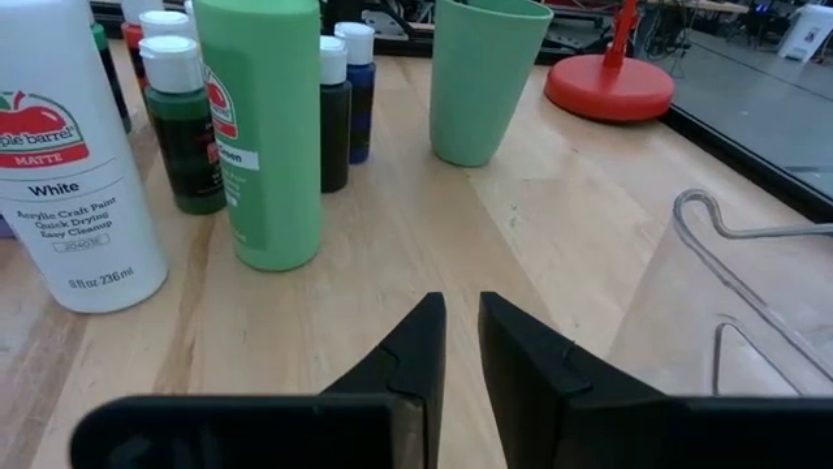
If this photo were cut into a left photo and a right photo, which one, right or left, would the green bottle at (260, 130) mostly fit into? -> left
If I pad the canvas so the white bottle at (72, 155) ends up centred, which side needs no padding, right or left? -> right
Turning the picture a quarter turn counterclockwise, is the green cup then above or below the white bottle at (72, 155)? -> above
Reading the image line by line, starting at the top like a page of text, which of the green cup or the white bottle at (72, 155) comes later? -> the white bottle
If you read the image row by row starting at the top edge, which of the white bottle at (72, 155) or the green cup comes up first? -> the green cup
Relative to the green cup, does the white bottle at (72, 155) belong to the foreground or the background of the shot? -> the foreground
